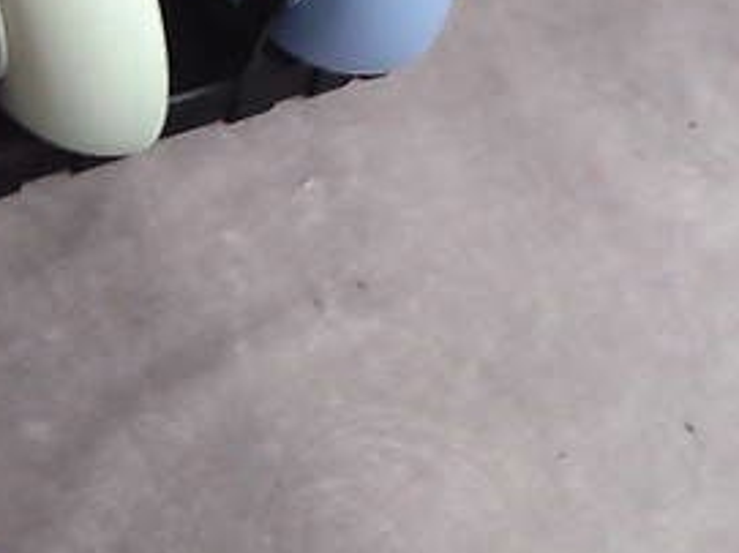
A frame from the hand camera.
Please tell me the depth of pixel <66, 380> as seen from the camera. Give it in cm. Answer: approx. 42.3 centimeters
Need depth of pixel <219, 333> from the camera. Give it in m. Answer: approx. 0.458 meters
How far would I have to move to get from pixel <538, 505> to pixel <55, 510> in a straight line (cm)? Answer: approx. 18.8 centimeters
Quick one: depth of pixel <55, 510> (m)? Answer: approx. 0.398 meters
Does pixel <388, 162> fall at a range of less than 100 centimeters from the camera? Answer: yes
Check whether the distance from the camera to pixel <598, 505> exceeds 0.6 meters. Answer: no
